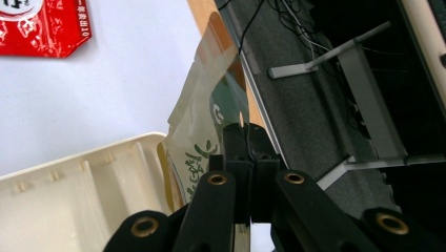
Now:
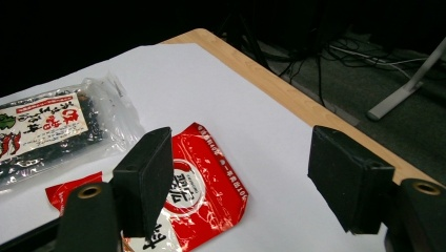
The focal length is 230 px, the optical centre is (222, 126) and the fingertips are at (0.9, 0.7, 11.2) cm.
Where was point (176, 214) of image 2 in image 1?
out of view
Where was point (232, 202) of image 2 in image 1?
[70, 37]
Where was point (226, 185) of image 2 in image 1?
[71, 18]
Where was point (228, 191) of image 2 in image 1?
[70, 25]
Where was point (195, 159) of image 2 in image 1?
out of view
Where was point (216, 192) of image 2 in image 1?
[54, 19]
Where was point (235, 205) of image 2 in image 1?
[71, 40]
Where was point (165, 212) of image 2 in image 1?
out of view
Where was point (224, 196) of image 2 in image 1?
[62, 27]
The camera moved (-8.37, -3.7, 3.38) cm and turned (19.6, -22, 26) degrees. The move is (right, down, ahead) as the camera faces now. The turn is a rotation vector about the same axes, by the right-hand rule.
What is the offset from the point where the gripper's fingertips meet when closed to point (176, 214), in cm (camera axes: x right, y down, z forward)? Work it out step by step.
In image 1: out of view, so can't triangulate
Depth ≈ 27.6 cm
Right of the camera ≈ -5.6 cm
Down from the camera ≈ 10.8 cm
Offset = (right, down, depth) - fingertips = (-5.6, 10.8, 27.6) - (0.9, 0.7, 11.2) = (-6.5, 10.1, 16.4) cm
Would closing now pinch that exact spot? no
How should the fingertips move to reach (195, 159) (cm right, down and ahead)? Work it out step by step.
In image 1: out of view, so can't triangulate
Depth ≈ 32.5 cm
Right of the camera = (x - centre x) × depth / focal length = (195 - 222) × 32.5 / 230 = -3.8 cm
Down from the camera = (y - centre y) × depth / focal length = (159 - 126) × 32.5 / 230 = 4.7 cm
Offset = (right, down, depth) - fingertips = (-3.8, 4.7, 32.5) - (0.9, 0.7, 11.2) = (-4.7, 4.0, 21.3) cm
Would closing now pinch that exact spot? no
